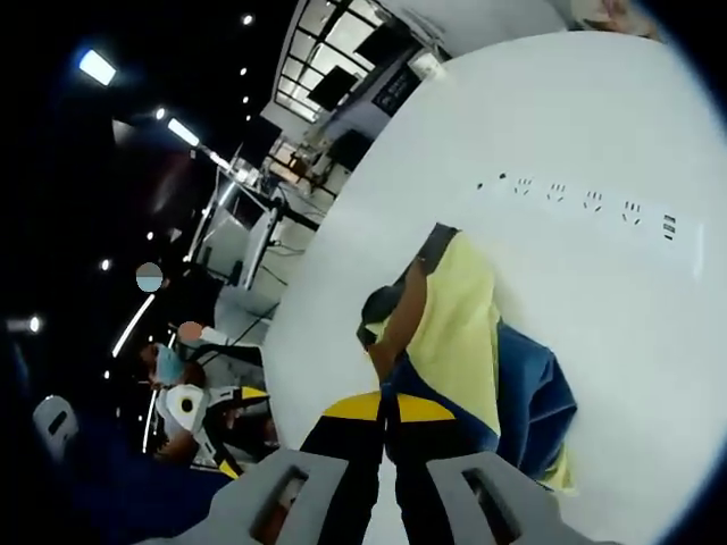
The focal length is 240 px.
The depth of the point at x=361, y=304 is 366mm.
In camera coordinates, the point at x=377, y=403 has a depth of 96mm.
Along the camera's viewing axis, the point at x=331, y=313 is 427mm out.
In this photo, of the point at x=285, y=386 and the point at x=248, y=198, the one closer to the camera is the point at x=285, y=386.
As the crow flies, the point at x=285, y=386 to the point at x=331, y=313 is 214mm.
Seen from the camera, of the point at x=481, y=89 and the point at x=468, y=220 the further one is the point at x=481, y=89.
